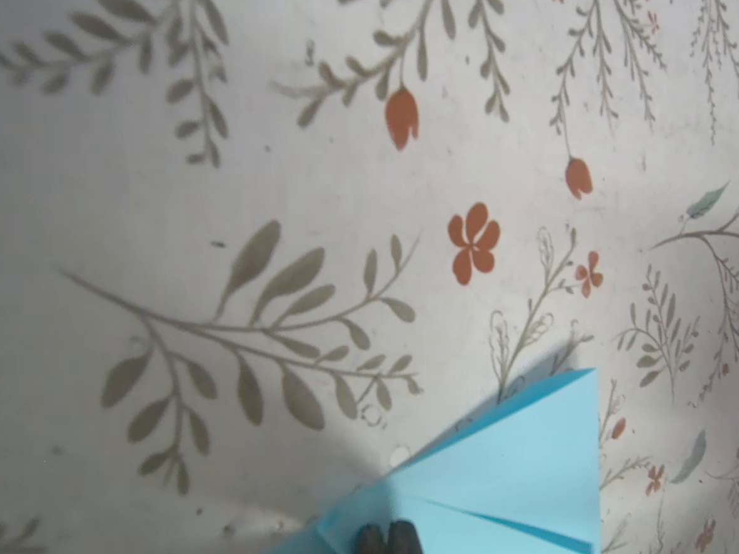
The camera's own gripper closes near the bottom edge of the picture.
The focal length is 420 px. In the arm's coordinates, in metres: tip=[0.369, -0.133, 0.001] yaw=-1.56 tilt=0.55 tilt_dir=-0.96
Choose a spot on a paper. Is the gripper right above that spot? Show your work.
Paper: pixel (495, 496)
Going straight down, the gripper lands at: (377, 535)
Gap right in the picture ~ 0.035 m
Gap up in the picture ~ 0.000 m
Picture right, in the arm's axes = (cos(yaw), sin(yaw)) = (cos(-1.56), sin(-1.56)) = (0.011, -1.000)
Picture up, in the arm's axes = (-sin(yaw), cos(yaw)) = (1.000, 0.011)
Move = gap right * picture right + gap up * picture up = 0.035 * (0.011, -1.000) + 0.000 * (1.000, 0.011) = (0.000, -0.035) m
Goal = tip + move = (0.369, -0.133) + (0.000, -0.035) = (0.369, -0.168) m
Length of the move = sqrt(0.000**2 + (-0.035)**2) = 0.035 m
Lined up (within 0.02 m)? 0.035 >= 0.02, so no
